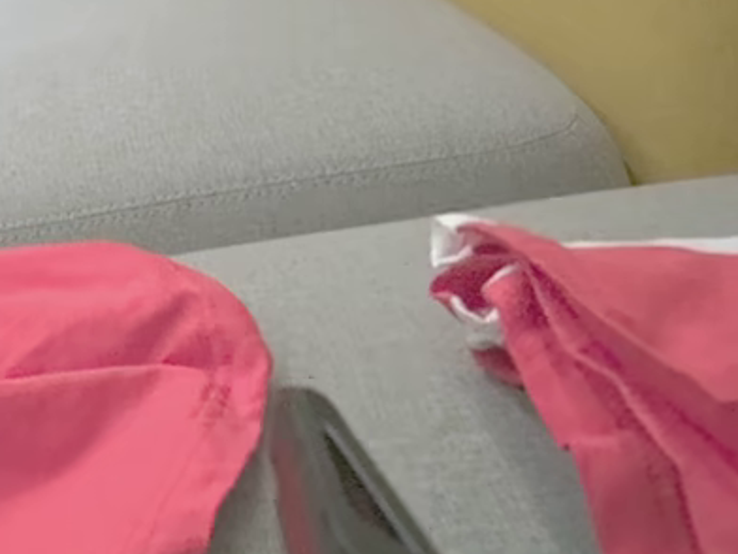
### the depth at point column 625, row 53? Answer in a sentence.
Measured from the camera, point column 625, row 53 is 64.6 cm away.

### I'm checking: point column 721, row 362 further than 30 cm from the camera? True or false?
False

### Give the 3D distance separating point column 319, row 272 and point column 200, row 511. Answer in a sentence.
Between point column 319, row 272 and point column 200, row 511, the distance is 17.5 cm.

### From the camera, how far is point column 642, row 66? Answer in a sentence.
Measured from the camera, point column 642, row 66 is 63.3 cm away.

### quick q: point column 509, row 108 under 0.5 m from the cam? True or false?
False

